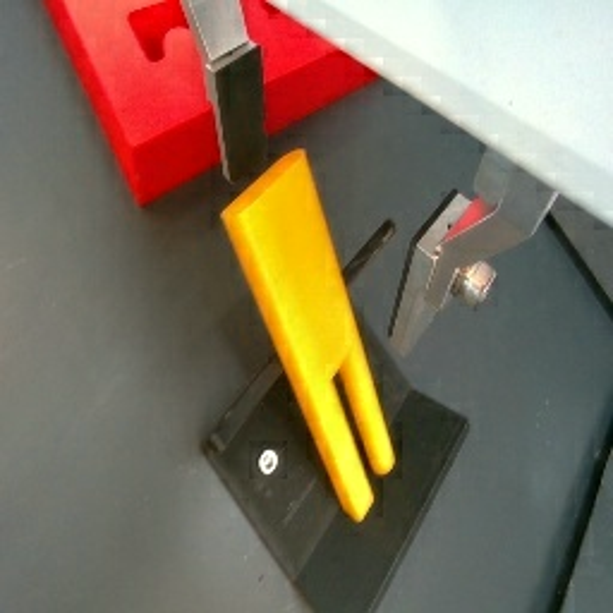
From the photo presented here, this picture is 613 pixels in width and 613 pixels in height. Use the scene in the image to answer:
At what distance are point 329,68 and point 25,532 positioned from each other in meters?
0.27

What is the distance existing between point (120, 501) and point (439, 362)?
0.22 m

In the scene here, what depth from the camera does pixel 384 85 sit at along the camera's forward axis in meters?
0.32

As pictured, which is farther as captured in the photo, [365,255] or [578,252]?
[578,252]

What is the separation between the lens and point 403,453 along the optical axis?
0.748ft

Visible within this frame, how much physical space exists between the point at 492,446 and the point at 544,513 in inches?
2.18

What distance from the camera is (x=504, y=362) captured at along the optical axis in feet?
0.96

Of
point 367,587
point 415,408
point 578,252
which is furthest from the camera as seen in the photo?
point 578,252

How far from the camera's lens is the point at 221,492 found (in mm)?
209

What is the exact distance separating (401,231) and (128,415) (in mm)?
213

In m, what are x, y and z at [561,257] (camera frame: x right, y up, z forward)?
(0.243, 0.034, 0.343)

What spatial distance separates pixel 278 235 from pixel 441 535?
0.20m

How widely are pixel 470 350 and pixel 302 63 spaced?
19.8 cm

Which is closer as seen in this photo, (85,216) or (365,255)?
(365,255)

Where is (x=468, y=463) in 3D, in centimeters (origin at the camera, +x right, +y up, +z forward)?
(12.0, -8.4, 26.3)

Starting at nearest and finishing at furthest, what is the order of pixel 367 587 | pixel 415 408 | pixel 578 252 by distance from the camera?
1. pixel 367 587
2. pixel 415 408
3. pixel 578 252

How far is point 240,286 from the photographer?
0.786 feet

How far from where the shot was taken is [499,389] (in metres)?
0.29

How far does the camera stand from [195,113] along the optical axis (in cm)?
20.0

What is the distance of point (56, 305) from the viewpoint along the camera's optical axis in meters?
0.20

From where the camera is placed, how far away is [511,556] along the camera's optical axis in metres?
0.26

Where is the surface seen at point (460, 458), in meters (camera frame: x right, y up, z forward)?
(0.114, -0.081, 0.262)

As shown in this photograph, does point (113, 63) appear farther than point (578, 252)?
No
